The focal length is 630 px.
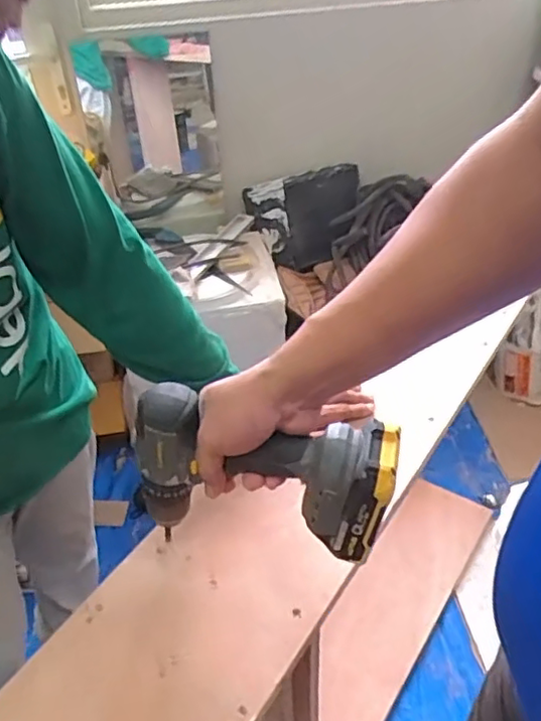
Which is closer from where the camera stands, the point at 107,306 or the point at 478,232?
the point at 478,232

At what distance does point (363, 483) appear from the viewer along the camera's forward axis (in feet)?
1.576

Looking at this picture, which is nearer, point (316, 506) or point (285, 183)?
point (316, 506)

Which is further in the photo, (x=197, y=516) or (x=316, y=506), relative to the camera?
(x=197, y=516)

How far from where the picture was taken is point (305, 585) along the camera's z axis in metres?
0.605

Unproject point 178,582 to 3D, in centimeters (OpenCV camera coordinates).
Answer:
(-9.1, 22.1, 61.6)

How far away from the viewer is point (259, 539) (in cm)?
65.4

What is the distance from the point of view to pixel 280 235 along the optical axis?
6.066 feet

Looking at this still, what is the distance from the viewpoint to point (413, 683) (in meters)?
1.283

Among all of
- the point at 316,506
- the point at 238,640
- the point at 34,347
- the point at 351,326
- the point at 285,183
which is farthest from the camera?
the point at 285,183

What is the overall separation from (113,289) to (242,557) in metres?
0.311

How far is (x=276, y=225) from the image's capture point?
1.845 m

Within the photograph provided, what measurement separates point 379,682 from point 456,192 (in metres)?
1.232

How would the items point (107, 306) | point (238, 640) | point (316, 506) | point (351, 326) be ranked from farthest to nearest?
point (107, 306) → point (238, 640) → point (316, 506) → point (351, 326)

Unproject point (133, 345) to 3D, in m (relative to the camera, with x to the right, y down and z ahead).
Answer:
(-0.153, -0.016, 0.700)

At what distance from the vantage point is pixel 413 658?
4.482 ft

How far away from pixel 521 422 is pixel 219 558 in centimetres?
149.7

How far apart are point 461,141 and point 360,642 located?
151.5 centimetres

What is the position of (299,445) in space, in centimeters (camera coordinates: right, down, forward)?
(2.4, 7.0, 51.2)

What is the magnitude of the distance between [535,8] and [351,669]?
1725mm

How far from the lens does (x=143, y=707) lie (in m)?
0.520

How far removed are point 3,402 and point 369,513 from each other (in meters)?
0.442

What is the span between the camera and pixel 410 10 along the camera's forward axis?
1655mm
